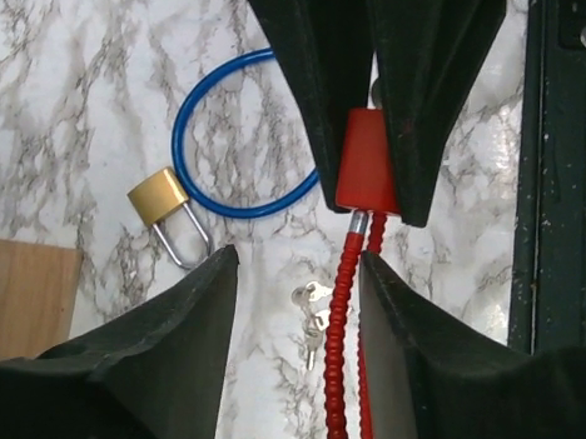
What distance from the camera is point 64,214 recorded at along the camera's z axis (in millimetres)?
575

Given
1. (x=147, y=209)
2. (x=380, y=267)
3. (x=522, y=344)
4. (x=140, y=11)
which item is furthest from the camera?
(x=140, y=11)

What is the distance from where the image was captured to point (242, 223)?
1.758 feet

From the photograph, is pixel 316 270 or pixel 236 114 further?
pixel 236 114

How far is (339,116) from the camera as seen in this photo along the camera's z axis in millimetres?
151

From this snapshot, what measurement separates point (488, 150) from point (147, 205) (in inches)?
14.49

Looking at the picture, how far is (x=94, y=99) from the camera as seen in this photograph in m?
0.584

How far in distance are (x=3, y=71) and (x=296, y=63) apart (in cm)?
61.2

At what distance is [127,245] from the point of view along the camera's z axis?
21.95 inches

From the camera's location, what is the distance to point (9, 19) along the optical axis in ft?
2.024

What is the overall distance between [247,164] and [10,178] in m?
0.289

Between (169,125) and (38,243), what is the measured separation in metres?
0.203

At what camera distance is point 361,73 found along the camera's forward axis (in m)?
0.164

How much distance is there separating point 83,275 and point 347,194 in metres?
0.491

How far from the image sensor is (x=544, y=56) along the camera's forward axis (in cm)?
49.6

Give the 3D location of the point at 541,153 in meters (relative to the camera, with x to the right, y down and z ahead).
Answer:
(0.256, -0.068, 0.488)

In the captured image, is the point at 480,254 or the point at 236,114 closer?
the point at 480,254

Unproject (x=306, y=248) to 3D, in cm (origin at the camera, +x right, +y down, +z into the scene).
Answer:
(1.5, 3.0, 52.1)

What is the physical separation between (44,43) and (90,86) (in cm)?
8.9

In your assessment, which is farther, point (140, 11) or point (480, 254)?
point (140, 11)

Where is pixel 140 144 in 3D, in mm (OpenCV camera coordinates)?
(-173, -86, 567)

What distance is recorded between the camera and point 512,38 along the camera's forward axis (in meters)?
0.504

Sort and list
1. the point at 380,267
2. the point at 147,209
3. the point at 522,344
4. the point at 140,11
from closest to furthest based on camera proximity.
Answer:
the point at 380,267
the point at 522,344
the point at 147,209
the point at 140,11
